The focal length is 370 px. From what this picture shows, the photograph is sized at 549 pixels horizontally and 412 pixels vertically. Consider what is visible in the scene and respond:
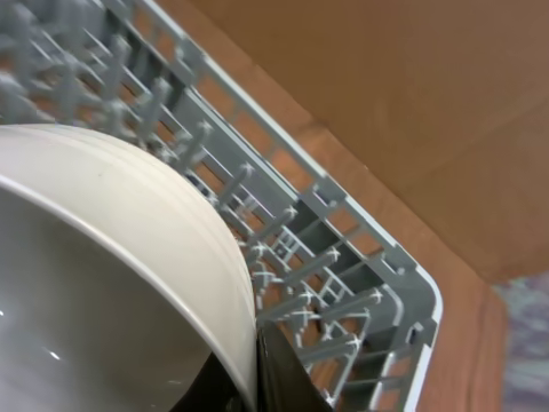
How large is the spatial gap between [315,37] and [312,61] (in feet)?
0.10

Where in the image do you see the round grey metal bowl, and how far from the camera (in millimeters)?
(62, 263), 122 millimeters

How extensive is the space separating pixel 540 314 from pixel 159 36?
662 millimetres

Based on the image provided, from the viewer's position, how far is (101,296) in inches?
5.08

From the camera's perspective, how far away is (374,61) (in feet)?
1.56

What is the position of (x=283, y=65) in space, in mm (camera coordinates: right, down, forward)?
(12, -202, 536)

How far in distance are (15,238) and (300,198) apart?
28.6cm

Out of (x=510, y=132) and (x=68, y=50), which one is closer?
(x=68, y=50)

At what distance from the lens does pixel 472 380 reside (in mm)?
471

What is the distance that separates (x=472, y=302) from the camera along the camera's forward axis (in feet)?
1.79

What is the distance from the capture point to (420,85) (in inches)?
18.38

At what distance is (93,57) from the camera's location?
364 mm

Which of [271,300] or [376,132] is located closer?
[271,300]

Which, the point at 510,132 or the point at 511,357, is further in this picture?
the point at 511,357

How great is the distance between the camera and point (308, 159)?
35.2 centimetres

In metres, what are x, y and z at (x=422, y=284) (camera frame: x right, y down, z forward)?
(0.140, 0.074, 0.360)

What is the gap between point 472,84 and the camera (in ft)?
1.44

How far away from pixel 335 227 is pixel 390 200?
21.2 cm

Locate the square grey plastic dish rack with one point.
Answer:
(341,247)
